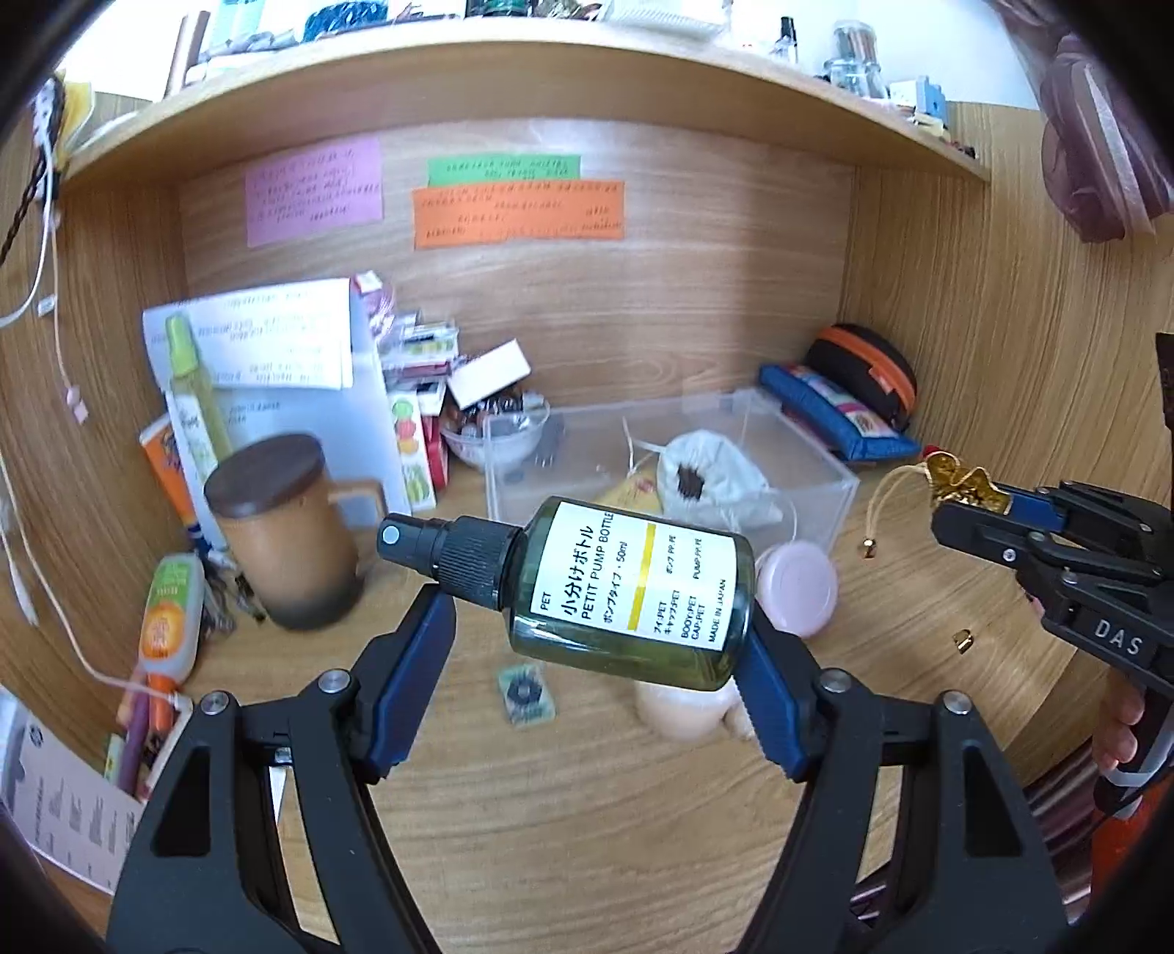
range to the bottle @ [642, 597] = 9 cm
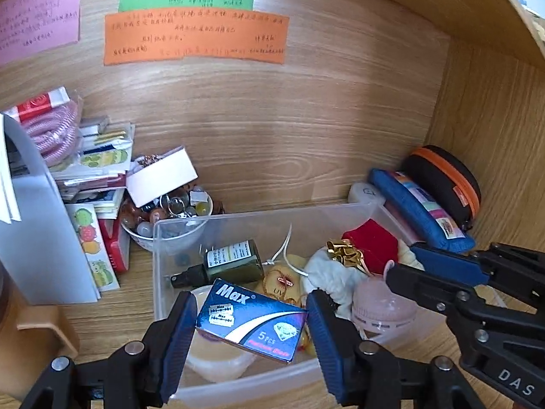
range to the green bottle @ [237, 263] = 24 cm
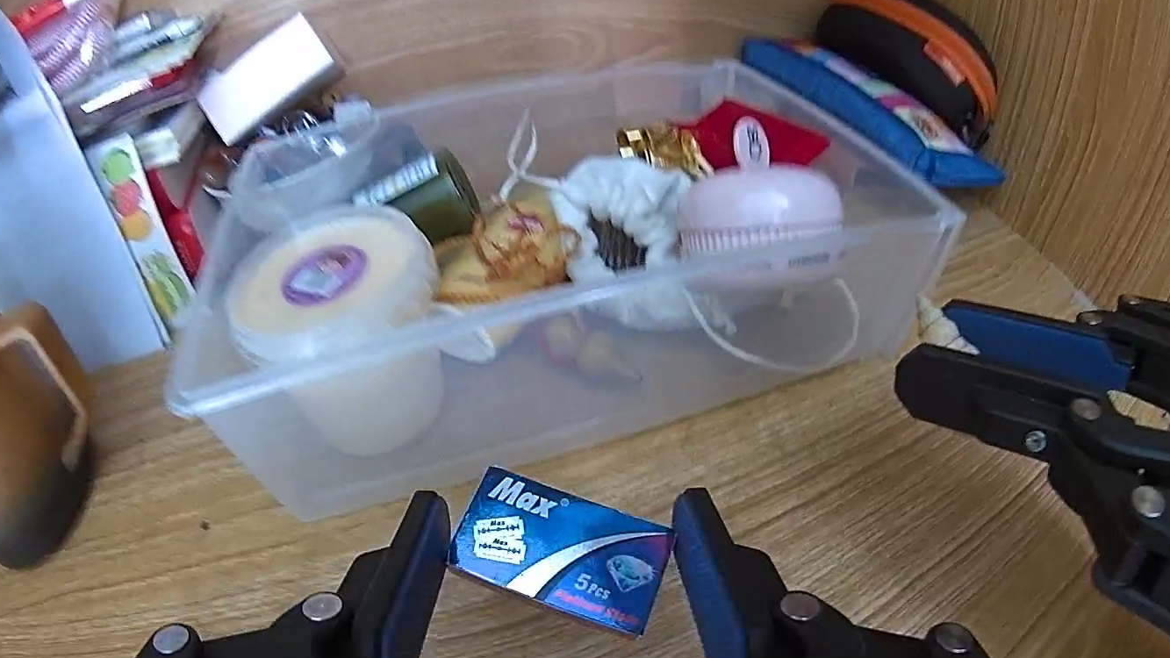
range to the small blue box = 11 cm
